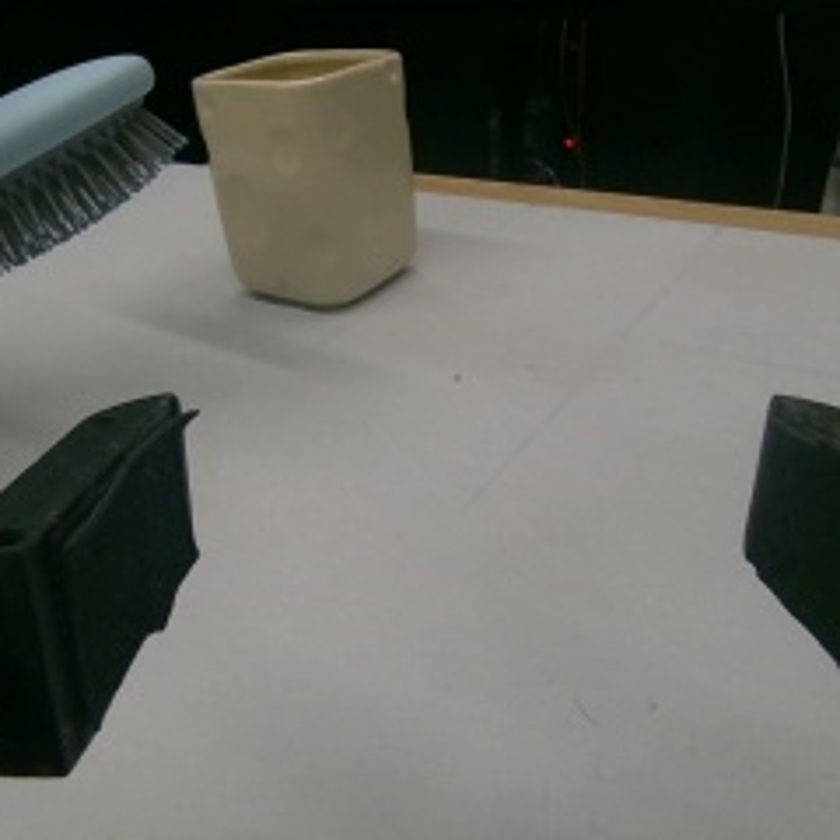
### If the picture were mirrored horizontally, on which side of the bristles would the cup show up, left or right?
left

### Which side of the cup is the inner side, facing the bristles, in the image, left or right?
left

